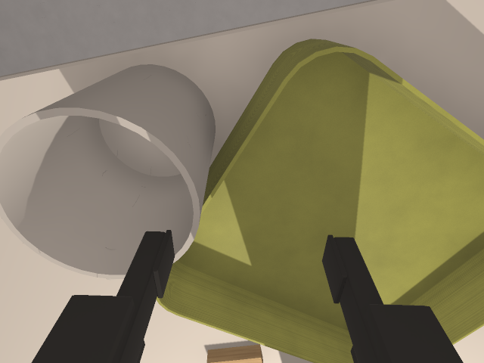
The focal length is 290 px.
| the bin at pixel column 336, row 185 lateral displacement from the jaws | right: 7.7 centimetres |
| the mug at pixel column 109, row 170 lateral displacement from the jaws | left: 10.5 centimetres |
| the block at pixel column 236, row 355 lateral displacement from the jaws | left: 1.2 centimetres |
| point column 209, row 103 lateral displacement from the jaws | left: 3.0 centimetres |
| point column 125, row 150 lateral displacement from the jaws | left: 9.9 centimetres |
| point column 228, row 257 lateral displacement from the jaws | left: 1.9 centimetres |
